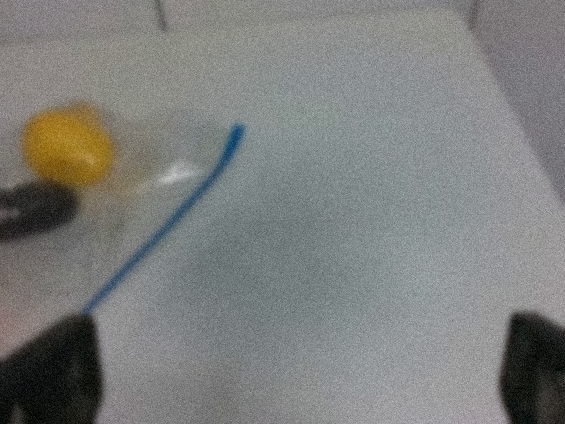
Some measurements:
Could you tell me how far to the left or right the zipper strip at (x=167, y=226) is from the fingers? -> 10.7 centimetres to the left.
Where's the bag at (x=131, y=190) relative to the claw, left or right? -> Left.
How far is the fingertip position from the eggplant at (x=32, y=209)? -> 44.5 centimetres.
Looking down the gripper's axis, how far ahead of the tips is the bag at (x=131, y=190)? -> 39.3 centimetres.
